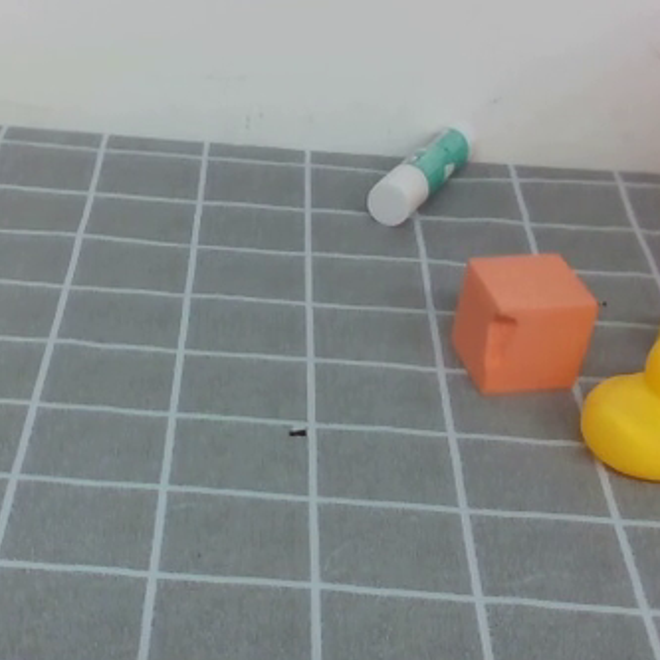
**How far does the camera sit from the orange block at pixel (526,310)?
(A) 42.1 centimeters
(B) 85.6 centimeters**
A

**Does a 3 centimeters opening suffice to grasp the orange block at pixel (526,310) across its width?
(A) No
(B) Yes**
A

